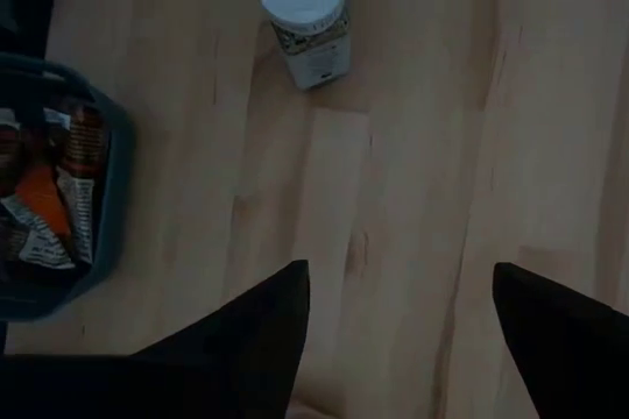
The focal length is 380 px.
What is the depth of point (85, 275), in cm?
25.3
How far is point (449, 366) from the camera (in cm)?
30.6
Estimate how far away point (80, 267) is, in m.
0.254
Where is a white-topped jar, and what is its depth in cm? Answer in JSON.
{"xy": [308, 21], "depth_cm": 18.7}
